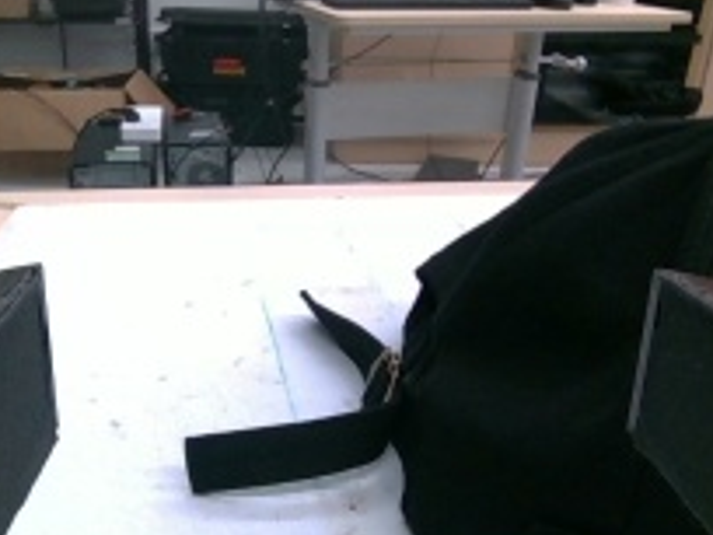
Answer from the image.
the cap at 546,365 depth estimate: 0.203 m
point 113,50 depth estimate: 2.875 m
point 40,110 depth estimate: 2.225 m
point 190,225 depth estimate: 0.411 m
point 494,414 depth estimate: 0.197 m
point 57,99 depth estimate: 2.221 m
